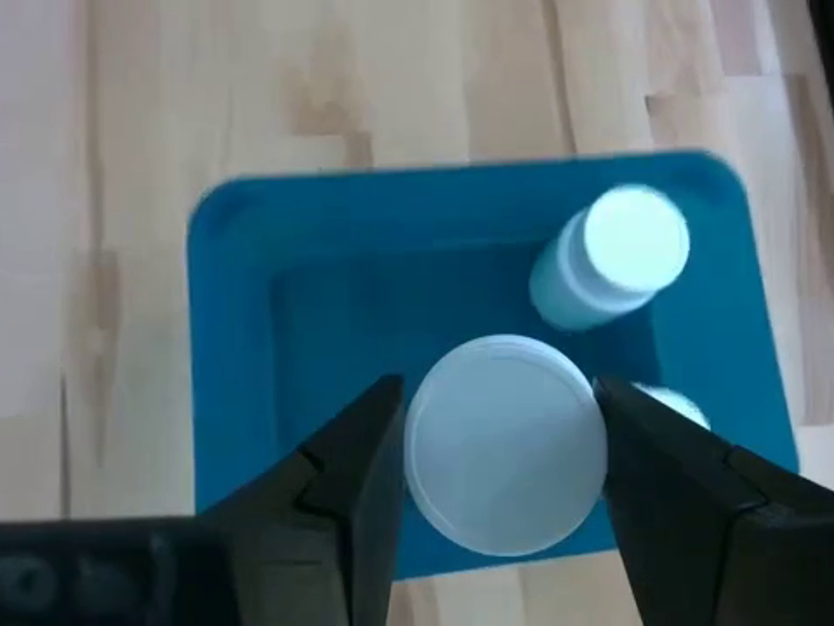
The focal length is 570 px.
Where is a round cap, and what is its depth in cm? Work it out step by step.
Location: (504, 419)
Endpoints: (505, 336), (505, 555)
Size in the image = 555 - 336 = 219 px
True size: about 3.7 cm
Distance = focal length * true size / size in the image = 570 * 3.7 / 219 = 9.6 cm
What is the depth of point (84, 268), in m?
0.24
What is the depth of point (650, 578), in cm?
7.9
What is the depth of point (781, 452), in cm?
18.6
